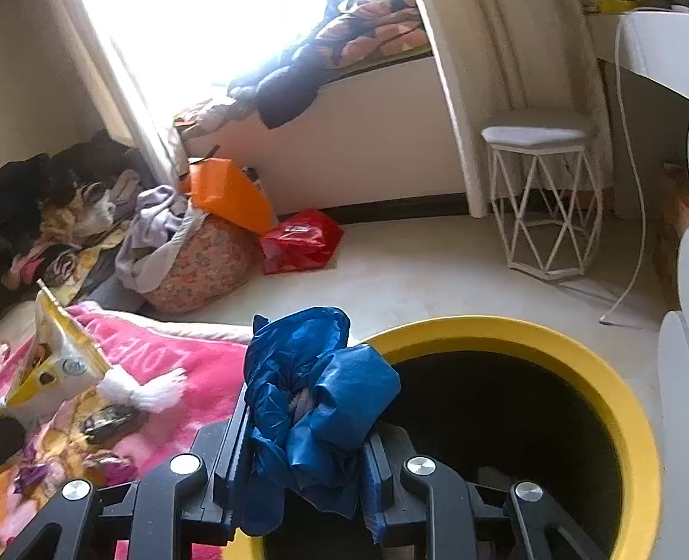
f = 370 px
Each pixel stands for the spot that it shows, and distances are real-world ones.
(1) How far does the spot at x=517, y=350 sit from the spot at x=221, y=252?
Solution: roughly 1.411 m
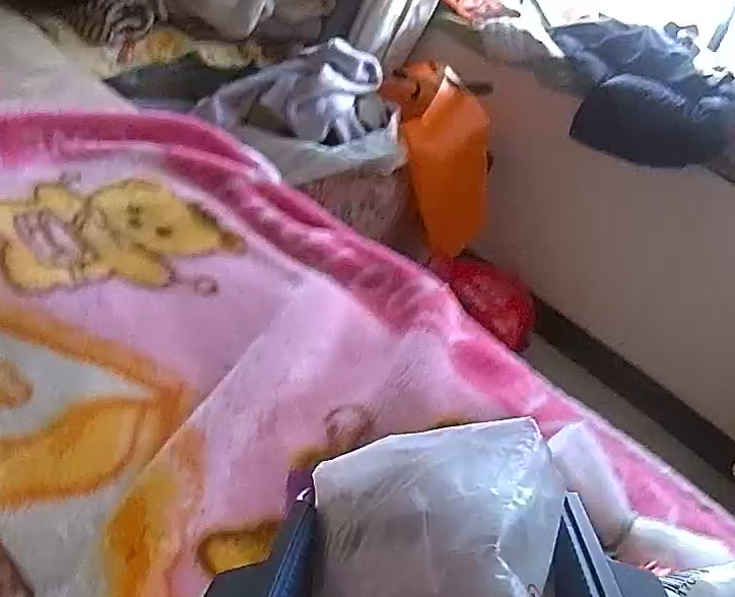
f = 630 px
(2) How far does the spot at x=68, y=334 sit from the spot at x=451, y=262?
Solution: roughly 1.319 m
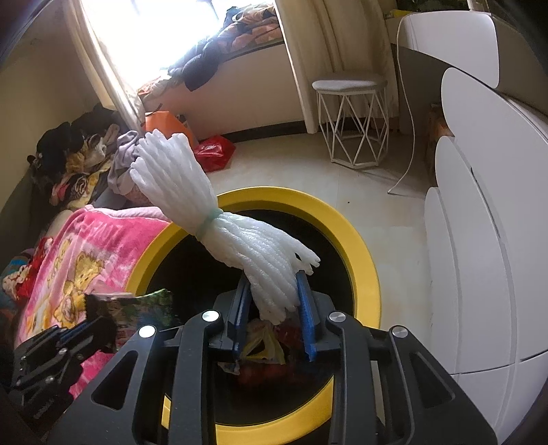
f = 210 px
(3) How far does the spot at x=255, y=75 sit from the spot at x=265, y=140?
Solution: roughly 0.492 m
